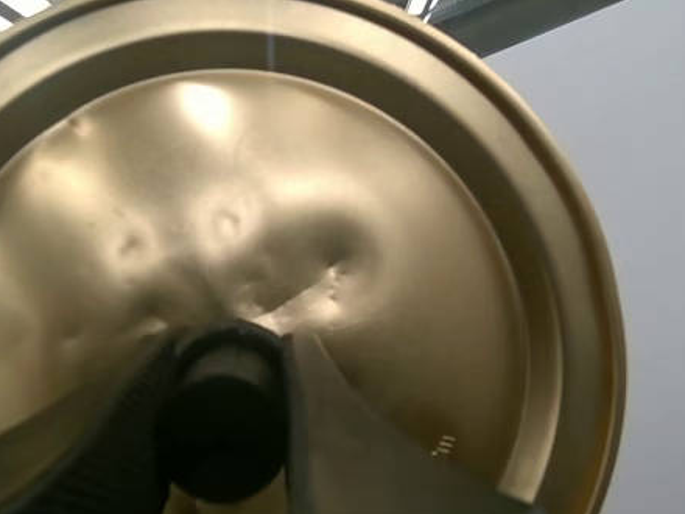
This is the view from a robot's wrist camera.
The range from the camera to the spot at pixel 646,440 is 21.1 inches.
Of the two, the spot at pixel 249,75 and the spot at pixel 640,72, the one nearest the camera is the spot at pixel 249,75.
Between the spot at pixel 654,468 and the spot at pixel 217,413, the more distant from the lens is the spot at pixel 654,468.
